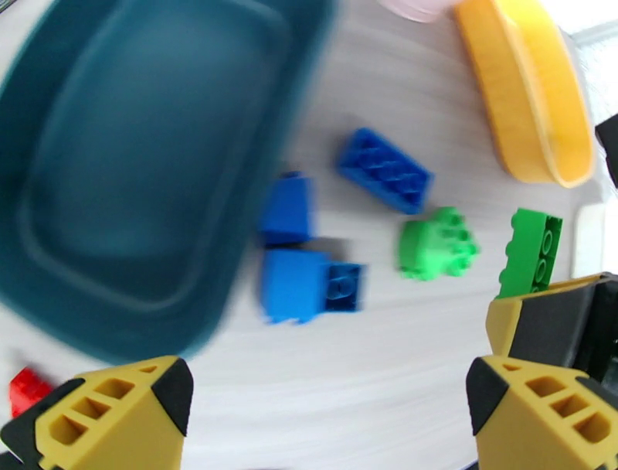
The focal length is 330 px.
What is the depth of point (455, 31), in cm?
27.1
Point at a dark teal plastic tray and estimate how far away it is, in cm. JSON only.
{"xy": [149, 111], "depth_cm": 17.0}
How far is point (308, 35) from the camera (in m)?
0.166
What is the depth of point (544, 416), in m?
0.049
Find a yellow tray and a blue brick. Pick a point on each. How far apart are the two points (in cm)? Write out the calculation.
Yellow tray: pixel (533, 134), depth: about 22.5 cm
Blue brick: pixel (371, 162), depth: about 21.1 cm
Difference across the image: about 15.6 cm
Depth difference = 22.5 - 21.1 = 1.4 cm
Total distance = sqrt(difference across the image^2 + depth difference^2) = sqrt(15.6^2 + 1.4^2) = 15.7 cm
